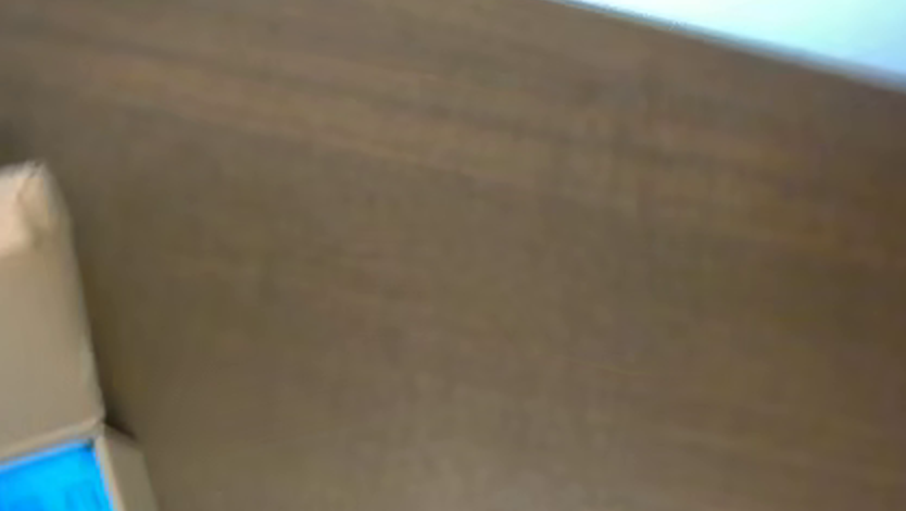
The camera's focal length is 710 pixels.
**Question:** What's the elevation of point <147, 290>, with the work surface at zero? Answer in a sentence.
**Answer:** Point <147, 290> is 0.0 centimetres above the work surface.

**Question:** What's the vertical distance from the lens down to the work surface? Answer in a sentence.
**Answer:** The camera is 39.9 centimetres above the work surface.

